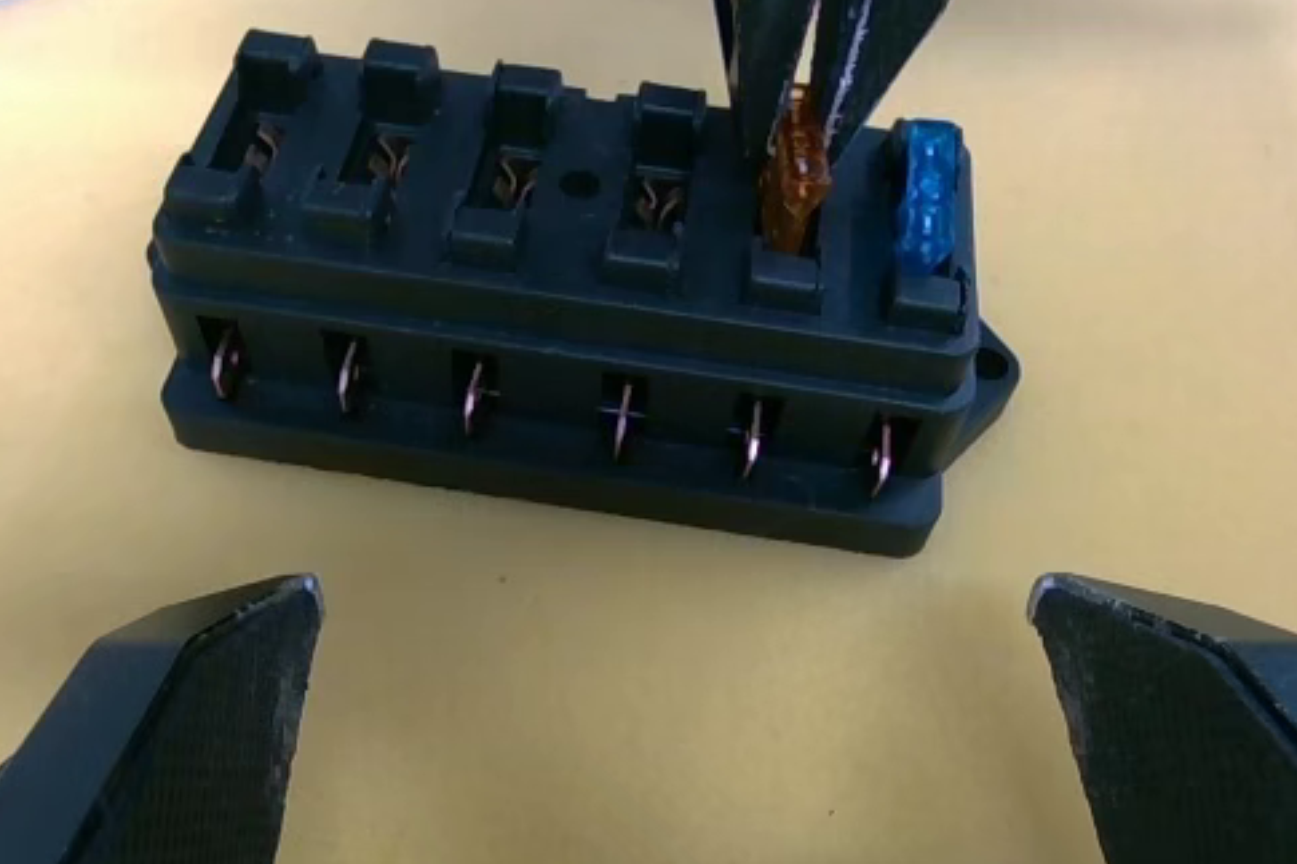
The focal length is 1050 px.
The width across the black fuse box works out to 1.9 inches.
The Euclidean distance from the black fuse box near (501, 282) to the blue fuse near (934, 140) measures 1.9 inches.
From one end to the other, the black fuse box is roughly 4.0 inches.
